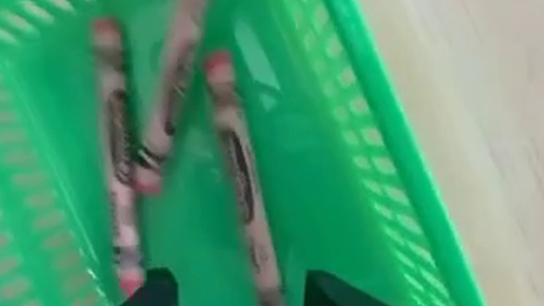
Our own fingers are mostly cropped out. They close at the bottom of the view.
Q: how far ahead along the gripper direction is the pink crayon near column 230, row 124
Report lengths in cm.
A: 5.7 cm
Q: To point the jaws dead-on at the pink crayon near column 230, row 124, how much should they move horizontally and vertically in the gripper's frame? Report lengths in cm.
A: 0.1 cm to the left, 2.1 cm up
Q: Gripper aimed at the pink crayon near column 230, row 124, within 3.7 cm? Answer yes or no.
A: yes
